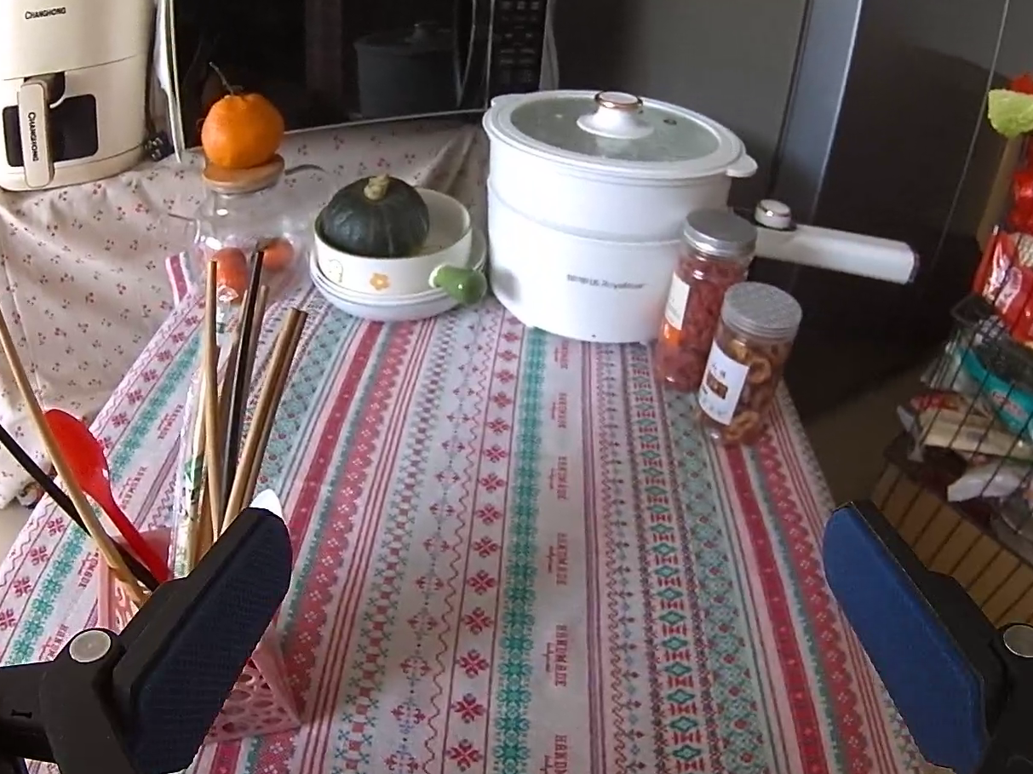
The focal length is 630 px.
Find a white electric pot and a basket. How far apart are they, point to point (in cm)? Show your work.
White electric pot: pixel (603, 214), depth ≈ 49.7 cm
Basket: pixel (254, 699), depth ≈ 23.0 cm
Offset in the image plane ≈ 31.9 cm
Depth offset = 49.7 - 23.0 = 26.7 cm
Straight-line distance = √(offset in the image plane² + depth offset²) = √(31.9² + 26.7²) = 41.6 cm
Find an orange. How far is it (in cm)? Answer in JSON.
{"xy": [243, 129], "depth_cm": 51.8}
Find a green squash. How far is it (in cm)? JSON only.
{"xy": [390, 248], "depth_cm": 55.3}
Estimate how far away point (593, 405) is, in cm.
51.7
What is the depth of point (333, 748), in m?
0.256
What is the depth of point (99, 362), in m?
0.676
